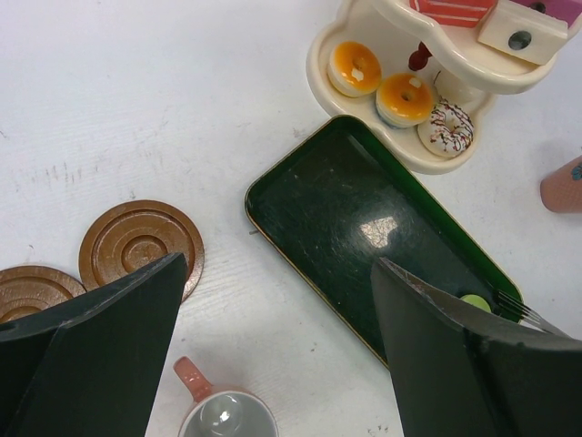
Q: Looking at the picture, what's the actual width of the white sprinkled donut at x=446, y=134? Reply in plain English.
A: Around 58 millimeters, I'd say.
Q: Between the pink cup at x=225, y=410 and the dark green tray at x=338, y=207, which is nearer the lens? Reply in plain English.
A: That's the pink cup.
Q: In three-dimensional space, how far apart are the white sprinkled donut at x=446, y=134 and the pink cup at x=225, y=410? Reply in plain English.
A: It's about 379 millimeters.
